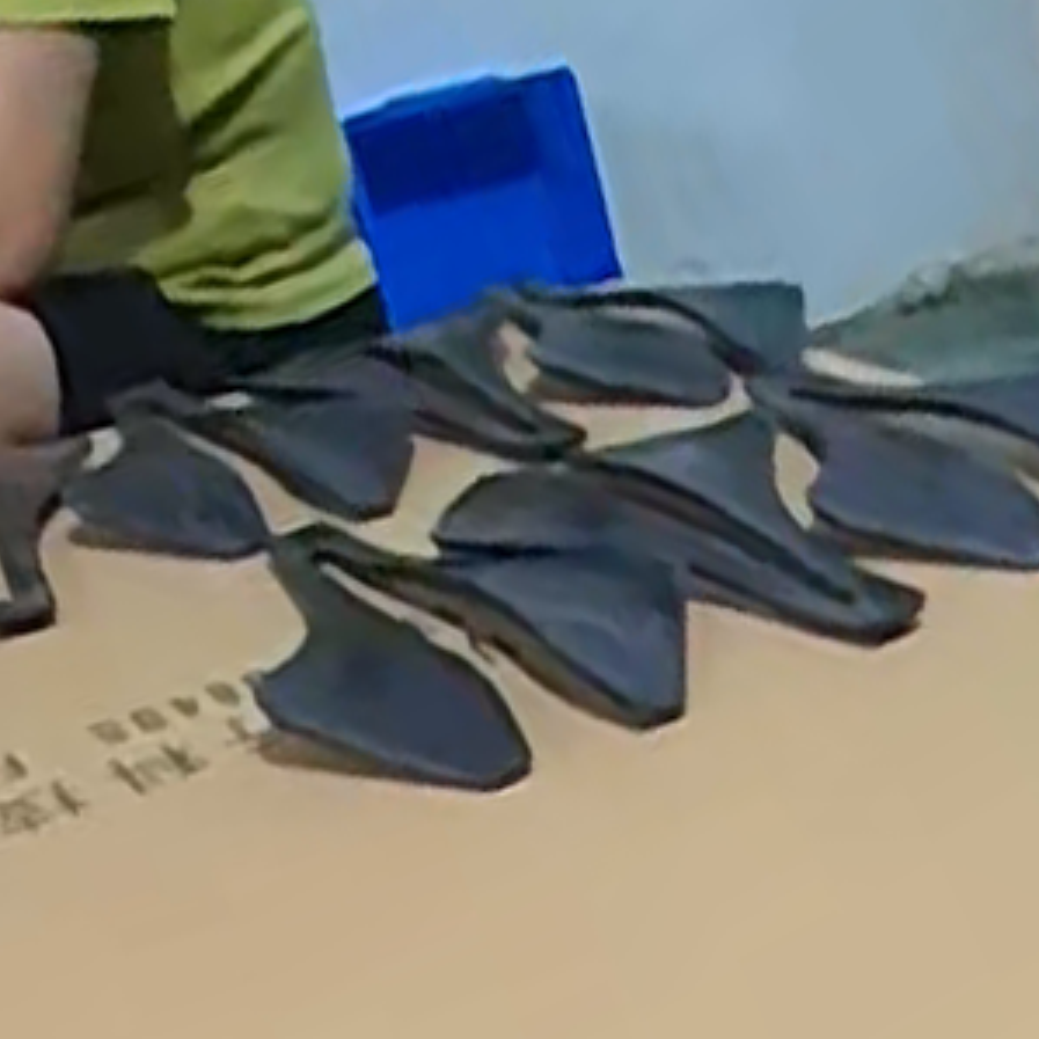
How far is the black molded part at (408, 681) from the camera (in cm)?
74.8
